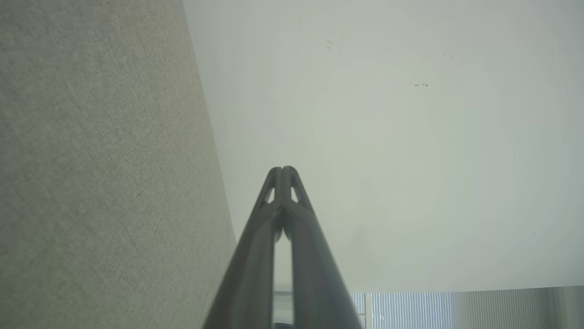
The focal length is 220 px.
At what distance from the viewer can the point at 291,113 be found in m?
0.586

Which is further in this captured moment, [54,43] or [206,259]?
[206,259]

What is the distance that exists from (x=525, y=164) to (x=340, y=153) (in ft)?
1.758

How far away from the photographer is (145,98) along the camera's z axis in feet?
0.668

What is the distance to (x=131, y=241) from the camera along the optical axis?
188 mm

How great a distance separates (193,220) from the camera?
0.301 meters

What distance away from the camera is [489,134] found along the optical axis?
1.918 ft

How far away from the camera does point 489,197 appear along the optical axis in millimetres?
669

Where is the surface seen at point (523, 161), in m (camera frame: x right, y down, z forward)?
(0.664, 0.013, 0.609)

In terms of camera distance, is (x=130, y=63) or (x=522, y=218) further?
(x=522, y=218)

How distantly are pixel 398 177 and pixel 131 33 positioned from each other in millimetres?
688

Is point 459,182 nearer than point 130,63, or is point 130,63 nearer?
point 130,63

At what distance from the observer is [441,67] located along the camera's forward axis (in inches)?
20.47

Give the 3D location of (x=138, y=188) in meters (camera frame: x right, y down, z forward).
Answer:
(-0.135, 0.028, 0.196)

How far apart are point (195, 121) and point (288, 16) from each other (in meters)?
0.342

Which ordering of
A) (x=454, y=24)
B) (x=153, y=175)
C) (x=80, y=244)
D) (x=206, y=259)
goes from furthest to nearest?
(x=454, y=24) > (x=206, y=259) > (x=153, y=175) > (x=80, y=244)

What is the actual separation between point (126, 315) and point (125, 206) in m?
0.095

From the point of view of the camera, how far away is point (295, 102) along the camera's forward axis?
57.4 cm

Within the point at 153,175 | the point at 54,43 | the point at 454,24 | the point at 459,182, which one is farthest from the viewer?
the point at 459,182

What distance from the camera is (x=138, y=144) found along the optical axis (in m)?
0.195

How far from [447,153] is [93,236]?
0.751 meters

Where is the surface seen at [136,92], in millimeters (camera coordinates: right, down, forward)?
(-135, -57, 192)

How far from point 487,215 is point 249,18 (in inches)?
35.64
